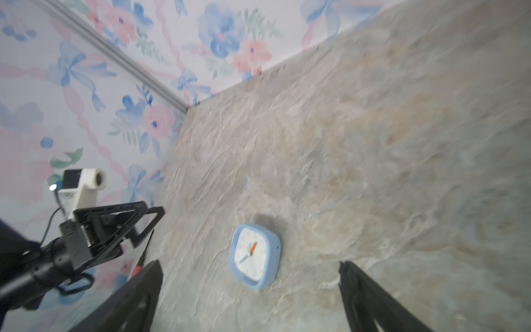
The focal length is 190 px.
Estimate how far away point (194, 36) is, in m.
0.584
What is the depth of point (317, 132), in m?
0.397
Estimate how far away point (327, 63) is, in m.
0.459
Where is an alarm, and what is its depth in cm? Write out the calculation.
Location: (255, 247)
Edges: (230, 251), (279, 261)
Size in pixels = √((279 - 230)² + (261 - 251)²) = 50 px
Real size ≈ 9.6 cm
Distance = focal length · real size / size in pixels = 190 · 9.6 / 50 = 36.5 cm
